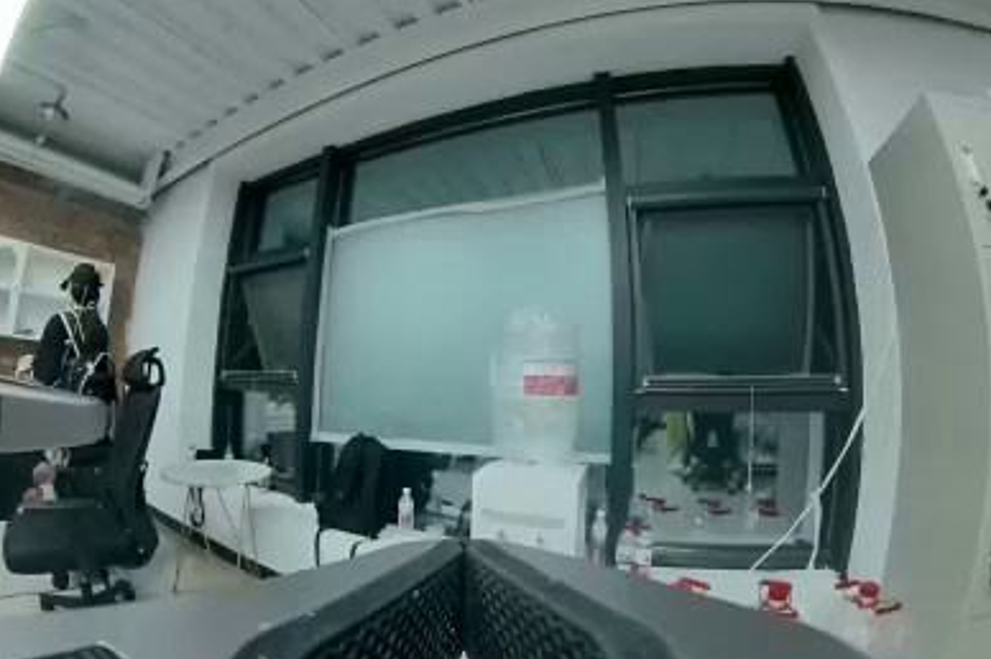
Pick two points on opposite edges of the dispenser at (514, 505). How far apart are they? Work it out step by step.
Physical size ≈ 31.1 cm
Edges: (474, 503), (587, 509)
Size in the image = √((587 - 474)² + (509 - 503)²) = 113 px
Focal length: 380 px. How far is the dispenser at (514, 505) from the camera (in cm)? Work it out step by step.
Depth = focal length · physical size / size in the image = 380 · 31.1 / 113 = 104.6 cm
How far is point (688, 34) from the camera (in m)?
1.269
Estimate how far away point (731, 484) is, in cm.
138.4
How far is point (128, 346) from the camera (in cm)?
274.8
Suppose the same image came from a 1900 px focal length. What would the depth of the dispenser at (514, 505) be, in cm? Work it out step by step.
Depth = focal length · physical size / size in the image = 1900 · 31.1 / 113 = 522.9 cm
